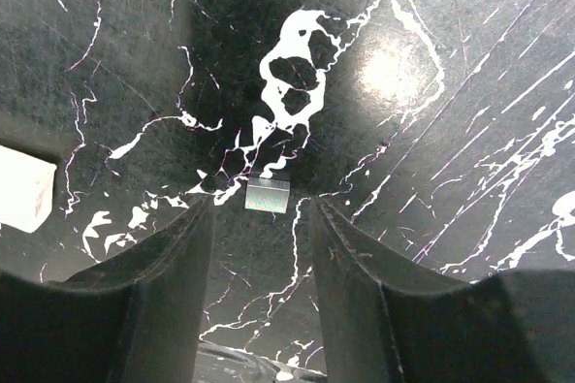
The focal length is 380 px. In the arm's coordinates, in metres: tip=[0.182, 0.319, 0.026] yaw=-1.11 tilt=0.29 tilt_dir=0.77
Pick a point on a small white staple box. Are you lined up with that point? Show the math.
Small white staple box: at (3, 185)
Spot straight below the gripper: (262, 196)
Error right in the picture: about -0.103 m
Error up in the picture: about 0.006 m
Picture right, in the arm's axes = (cos(yaw), sin(yaw)) = (cos(-1.11), sin(-1.11)) = (0.445, -0.896)
Picture up, in the arm's axes = (-sin(yaw), cos(yaw)) = (0.896, 0.445)
Move = error right * picture right + error up * picture up = -0.103 * (0.445, -0.896) + 0.006 * (0.896, 0.445) = (-0.040, 0.095) m
Target = tip + move = (0.182, 0.319) + (-0.040, 0.095) = (0.142, 0.414) m
Length of the move = sqrt((-0.040)^2 + 0.095^2) = 0.103 m
Lined up (within 0.02 m)? 0.103 >= 0.02, so no
